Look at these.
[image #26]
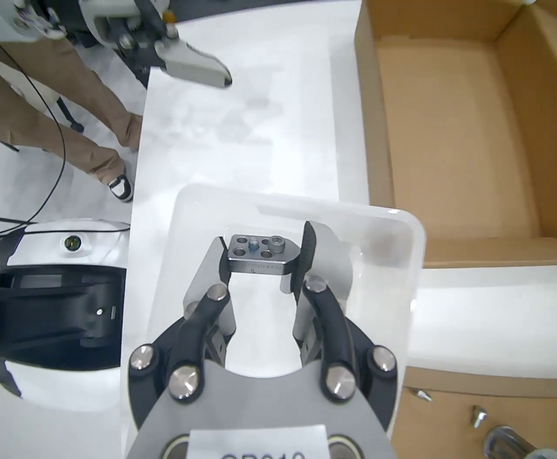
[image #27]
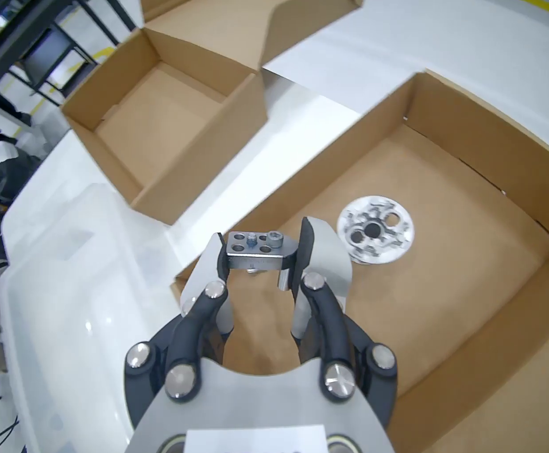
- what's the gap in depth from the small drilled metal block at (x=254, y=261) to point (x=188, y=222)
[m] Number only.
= 0.172
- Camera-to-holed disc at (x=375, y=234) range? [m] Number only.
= 0.172
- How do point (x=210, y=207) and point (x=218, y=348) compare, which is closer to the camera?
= point (x=218, y=348)
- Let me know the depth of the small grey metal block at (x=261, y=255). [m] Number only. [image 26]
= 0.118
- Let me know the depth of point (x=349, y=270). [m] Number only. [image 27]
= 0.093
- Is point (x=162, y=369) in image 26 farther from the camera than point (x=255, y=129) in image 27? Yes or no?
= no
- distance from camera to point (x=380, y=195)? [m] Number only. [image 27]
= 0.230
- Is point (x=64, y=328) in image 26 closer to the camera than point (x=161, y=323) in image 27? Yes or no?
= no
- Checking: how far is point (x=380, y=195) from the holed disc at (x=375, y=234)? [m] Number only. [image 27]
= 0.079
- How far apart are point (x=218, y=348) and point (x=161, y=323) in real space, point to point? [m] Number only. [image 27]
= 0.228
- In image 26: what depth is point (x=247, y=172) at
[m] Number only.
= 0.278
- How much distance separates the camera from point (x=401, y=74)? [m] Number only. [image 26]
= 0.265
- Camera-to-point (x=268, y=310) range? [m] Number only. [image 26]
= 0.247
